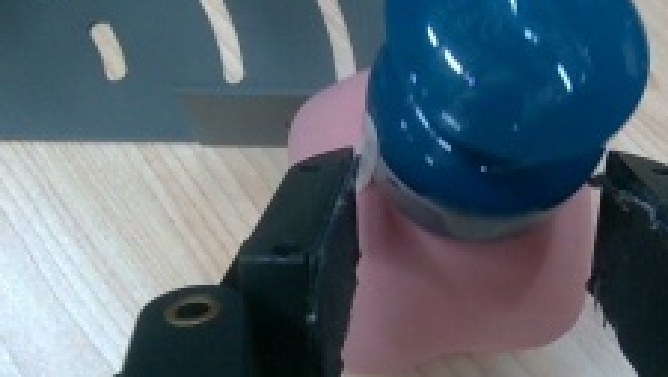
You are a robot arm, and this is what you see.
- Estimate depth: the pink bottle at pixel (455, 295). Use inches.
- The pink bottle at pixel (455, 295) sits about 5.3 inches away.
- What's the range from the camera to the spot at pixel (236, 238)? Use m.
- It's roughly 0.218 metres from the lens.
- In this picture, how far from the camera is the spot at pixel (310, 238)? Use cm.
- I'd say 7.8 centimetres.
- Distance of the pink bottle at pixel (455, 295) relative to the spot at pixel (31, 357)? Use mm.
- My estimate is 140 millimetres.
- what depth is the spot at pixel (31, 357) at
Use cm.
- Roughly 20.8 centimetres from the viewpoint.
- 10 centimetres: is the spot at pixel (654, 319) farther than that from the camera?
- No.
